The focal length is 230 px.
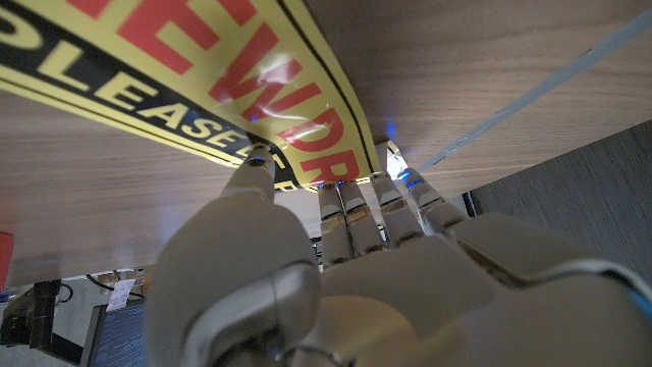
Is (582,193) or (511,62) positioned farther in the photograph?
(582,193)

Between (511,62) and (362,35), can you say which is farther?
(511,62)

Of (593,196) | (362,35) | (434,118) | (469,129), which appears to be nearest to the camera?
(362,35)

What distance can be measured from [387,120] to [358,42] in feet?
0.179

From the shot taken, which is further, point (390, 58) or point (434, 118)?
point (434, 118)

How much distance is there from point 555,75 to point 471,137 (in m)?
0.054

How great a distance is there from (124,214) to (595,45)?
1.016ft

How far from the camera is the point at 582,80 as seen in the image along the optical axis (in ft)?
0.419

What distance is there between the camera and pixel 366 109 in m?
0.114

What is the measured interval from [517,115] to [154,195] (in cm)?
25.8

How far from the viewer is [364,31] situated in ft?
0.247

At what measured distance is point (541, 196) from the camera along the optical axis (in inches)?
54.93

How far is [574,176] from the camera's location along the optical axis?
4.088 feet

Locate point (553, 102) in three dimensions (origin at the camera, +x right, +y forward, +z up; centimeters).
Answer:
(14.5, 14.5, 5.4)

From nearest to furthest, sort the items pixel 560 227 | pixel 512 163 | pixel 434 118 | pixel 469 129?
pixel 434 118 < pixel 469 129 < pixel 512 163 < pixel 560 227

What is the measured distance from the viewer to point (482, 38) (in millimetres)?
87

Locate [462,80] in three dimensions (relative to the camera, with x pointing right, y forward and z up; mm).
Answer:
(64, 108, 50)

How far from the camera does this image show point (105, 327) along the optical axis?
65.4 cm

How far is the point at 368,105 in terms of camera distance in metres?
0.111

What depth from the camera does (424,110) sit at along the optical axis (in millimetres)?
125

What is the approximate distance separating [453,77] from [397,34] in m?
0.043

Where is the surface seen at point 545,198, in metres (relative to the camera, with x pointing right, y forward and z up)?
(1.332, 1.377, -0.019)

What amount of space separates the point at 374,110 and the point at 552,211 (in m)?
1.814
